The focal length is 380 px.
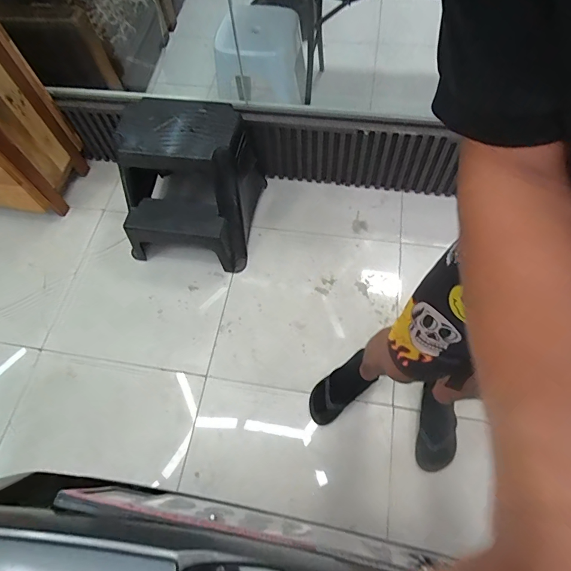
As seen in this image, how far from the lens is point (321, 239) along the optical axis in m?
1.487

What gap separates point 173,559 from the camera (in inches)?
12.55

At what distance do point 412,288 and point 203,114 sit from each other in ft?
3.011

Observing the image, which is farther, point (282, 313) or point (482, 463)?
point (282, 313)

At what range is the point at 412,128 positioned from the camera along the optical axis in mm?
1294

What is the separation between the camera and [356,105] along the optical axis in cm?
200.8

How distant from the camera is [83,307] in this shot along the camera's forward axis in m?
1.366

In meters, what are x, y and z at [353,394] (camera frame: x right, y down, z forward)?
(0.207, 0.331, 1.174)

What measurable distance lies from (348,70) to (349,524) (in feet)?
6.452

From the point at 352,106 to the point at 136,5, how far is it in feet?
3.634

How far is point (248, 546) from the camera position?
0.344 meters

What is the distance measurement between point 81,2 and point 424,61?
1.713 metres

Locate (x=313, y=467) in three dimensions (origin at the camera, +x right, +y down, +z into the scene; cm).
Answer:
(8.2, 52.5, 111.2)

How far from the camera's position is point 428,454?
1.117 metres

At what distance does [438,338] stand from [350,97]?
175.5cm

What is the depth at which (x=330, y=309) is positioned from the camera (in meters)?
1.354

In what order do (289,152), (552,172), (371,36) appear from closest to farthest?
(552,172), (289,152), (371,36)

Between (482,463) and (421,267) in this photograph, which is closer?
(482,463)

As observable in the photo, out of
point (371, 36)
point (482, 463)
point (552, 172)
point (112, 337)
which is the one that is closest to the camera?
point (552, 172)

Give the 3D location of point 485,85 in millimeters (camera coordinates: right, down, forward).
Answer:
(128, -128, 246)

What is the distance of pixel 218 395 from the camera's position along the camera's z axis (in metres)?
1.243

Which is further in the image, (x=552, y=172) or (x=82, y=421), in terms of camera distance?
(x=82, y=421)

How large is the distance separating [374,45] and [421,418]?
1844 mm
